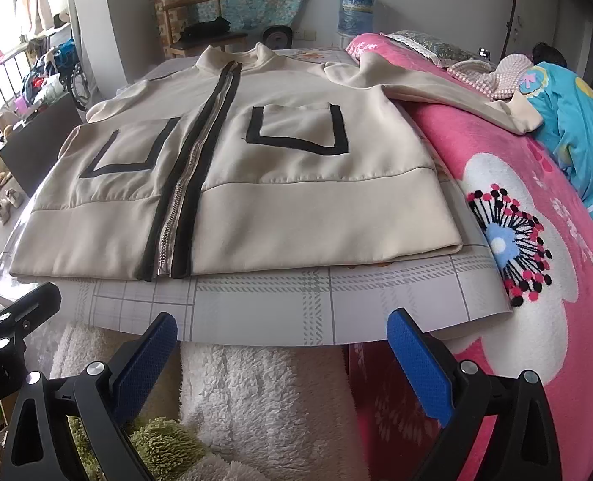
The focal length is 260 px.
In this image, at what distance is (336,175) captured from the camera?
0.248 meters

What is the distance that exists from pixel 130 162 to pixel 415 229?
317mm

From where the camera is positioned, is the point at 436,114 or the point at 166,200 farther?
the point at 436,114

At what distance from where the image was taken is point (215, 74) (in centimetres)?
45.4

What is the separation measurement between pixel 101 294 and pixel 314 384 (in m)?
0.193

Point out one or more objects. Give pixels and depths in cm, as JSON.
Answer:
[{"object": "sleeve", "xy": [473, 98], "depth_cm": 37.4}]

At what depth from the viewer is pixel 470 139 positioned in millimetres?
275

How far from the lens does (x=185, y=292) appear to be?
0.186 meters

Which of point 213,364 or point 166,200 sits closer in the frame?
point 213,364

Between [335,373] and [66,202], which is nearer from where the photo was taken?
[335,373]

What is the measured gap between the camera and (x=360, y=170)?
0.832 feet

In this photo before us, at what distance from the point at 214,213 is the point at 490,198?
280mm

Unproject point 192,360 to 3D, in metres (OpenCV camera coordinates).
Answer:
(-0.077, 0.090, 0.169)

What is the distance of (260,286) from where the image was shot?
0.192 meters

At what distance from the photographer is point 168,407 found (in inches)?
5.94

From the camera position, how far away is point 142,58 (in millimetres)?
1312

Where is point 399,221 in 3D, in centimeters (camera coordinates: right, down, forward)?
(8.7, -1.6, 20.7)

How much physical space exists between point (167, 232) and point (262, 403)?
15.4 cm
